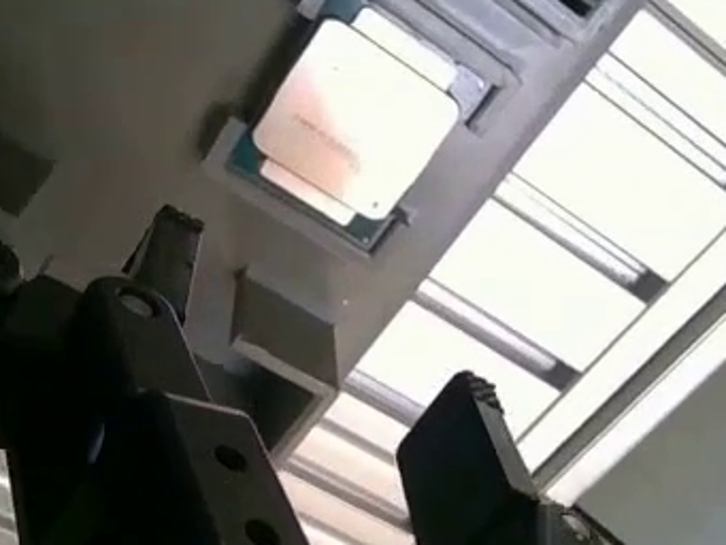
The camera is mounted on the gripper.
Q: How far away does the spot at (661, 156) sit from the point where this was shot in centimeters? Format: JSON
A: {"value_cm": 25.5}
Q: What's the depth to the spot at (426, 141) in centimeters? Format: JSON
A: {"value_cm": 22.2}
Q: The spot at (667, 441) — depth in centimeters? Format: JSON
A: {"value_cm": 136.3}
Q: I'm trying to figure out if the spot at (311, 475) or the spot at (369, 60) is closer to the camera. Which? Format: JSON
A: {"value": "spot at (369, 60)"}
Q: depth from camera for the spot at (226, 235)
Answer in centimeters. Format: JSON
A: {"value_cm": 24.4}
Q: distance from the spot at (426, 141) to the spot at (667, 441) in centimeters? Format: JSON
A: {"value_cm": 127.0}
Q: Give the depth of the spot at (194, 124) relative to the camera. Answer in centimeters. Format: JSON
A: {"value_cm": 22.9}
